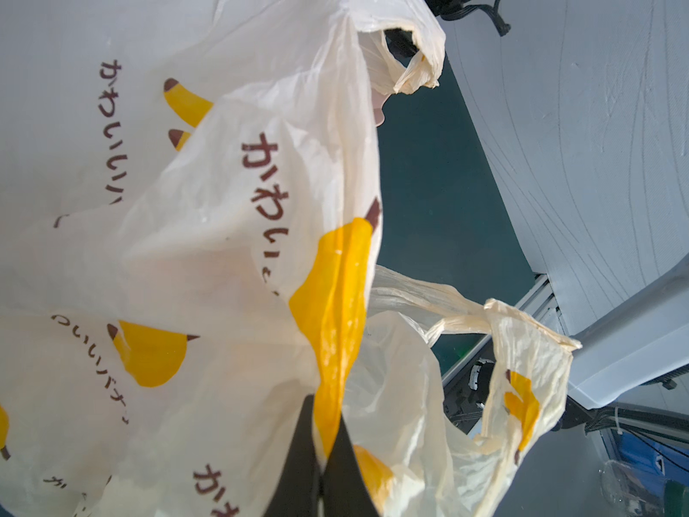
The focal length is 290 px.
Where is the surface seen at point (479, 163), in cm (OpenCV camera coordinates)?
(25.6, -17.1, 57.7)

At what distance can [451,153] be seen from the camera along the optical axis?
0.537m

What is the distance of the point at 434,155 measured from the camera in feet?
1.669

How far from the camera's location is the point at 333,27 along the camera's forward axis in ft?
0.259

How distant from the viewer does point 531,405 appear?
0.554 feet

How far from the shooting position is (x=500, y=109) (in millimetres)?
581

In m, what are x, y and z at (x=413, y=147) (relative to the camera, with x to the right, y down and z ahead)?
(0.110, -0.171, 0.484)

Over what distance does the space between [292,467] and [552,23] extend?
0.670 metres

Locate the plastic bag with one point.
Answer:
(200,223)

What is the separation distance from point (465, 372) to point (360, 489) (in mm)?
450

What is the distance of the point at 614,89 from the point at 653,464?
687 millimetres

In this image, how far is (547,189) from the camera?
57.7 cm

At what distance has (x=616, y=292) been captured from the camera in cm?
56.5

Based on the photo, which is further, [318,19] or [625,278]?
[625,278]

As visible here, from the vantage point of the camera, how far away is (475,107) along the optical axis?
0.607 meters

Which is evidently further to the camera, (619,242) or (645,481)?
(645,481)

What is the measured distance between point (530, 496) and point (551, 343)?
0.501 meters

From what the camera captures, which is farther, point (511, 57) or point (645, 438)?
point (645, 438)
